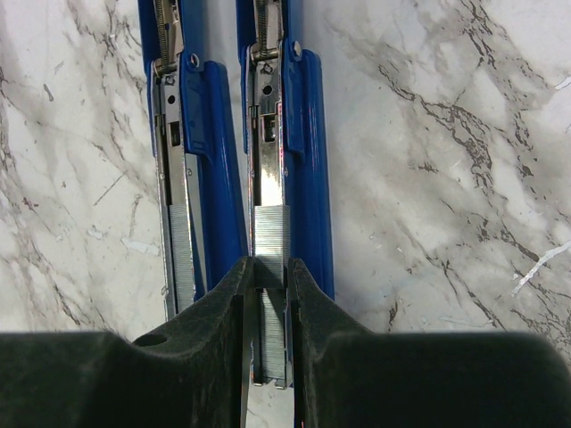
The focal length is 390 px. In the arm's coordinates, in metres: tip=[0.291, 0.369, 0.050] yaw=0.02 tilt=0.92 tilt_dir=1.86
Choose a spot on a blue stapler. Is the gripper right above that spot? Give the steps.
Blue stapler: at (189, 98)
Spot straight below the gripper: (274, 265)
Gap right in the picture ≈ -0.043 m
Gap up in the picture ≈ 0.072 m
Picture right, in the arm's axes = (cos(yaw), sin(yaw)) = (cos(0.02), sin(0.02)) = (1.000, 0.020)
Picture up, in the arm's axes = (-sin(yaw), cos(yaw)) = (-0.020, 1.000)
Move = gap right × picture right + gap up × picture up = -0.043 × (1.000, 0.020) + 0.072 × (-0.020, 1.000) = (-0.044, 0.071) m
New position = tip + move = (0.291, 0.369) + (-0.044, 0.071) = (0.247, 0.440) m
Length of the move = √((-0.044)² + 0.071²) = 0.084 m
Lined up (within 0.02 m)? 0.084 ≥ 0.02, so no
